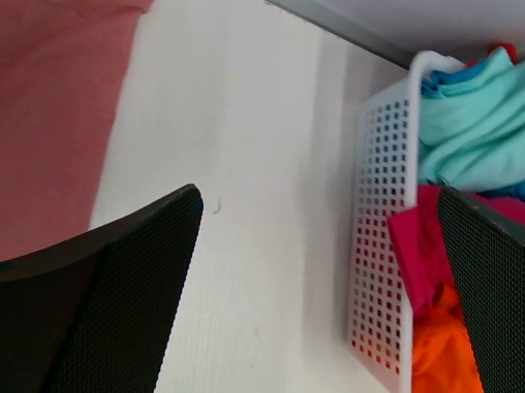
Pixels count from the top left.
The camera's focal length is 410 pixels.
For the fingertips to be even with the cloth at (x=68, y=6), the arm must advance 15.4 centimeters.
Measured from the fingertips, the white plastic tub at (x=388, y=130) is 26.2 centimeters away.
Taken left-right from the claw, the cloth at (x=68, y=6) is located 16.4 centimeters to the left.
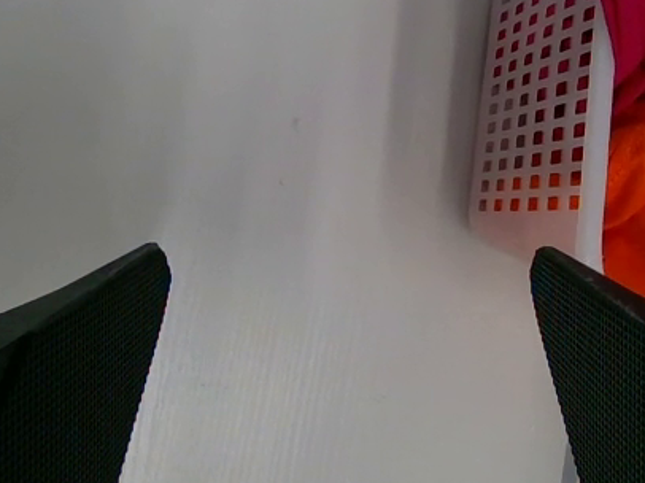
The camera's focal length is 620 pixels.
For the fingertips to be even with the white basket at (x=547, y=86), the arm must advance 13.8 centimeters.
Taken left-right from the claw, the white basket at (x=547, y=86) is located 9.0 centimeters to the right.
